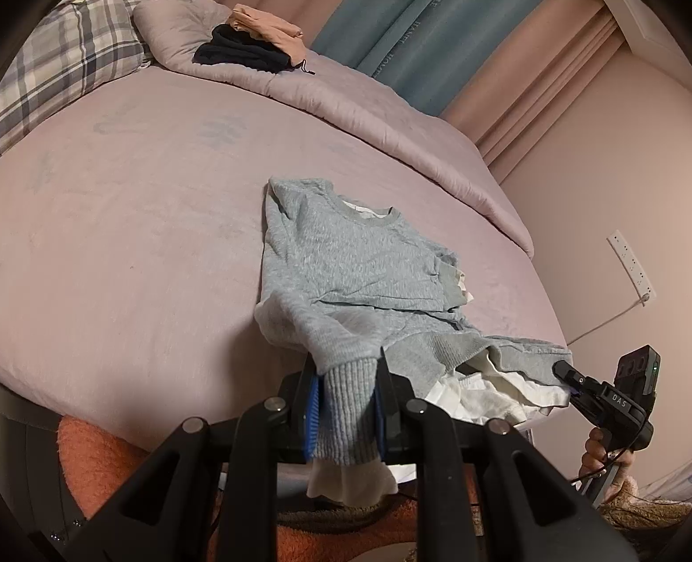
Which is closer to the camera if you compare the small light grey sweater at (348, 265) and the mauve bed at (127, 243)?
The mauve bed.

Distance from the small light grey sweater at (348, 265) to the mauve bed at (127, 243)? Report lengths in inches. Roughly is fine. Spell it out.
Ten inches.

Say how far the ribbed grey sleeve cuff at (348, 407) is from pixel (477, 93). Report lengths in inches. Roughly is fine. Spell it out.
Sixty-eight inches.

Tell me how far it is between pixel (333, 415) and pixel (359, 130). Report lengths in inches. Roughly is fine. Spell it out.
Twenty-nine inches.

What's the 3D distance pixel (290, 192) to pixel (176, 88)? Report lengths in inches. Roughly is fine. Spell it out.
Nineteen inches.

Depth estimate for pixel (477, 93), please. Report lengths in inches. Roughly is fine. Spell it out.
Forty-six inches.

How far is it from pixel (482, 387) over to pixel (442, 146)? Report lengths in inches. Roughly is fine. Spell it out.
Forty-two inches.

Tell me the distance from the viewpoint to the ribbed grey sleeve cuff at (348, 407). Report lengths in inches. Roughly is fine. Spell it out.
Four inches.

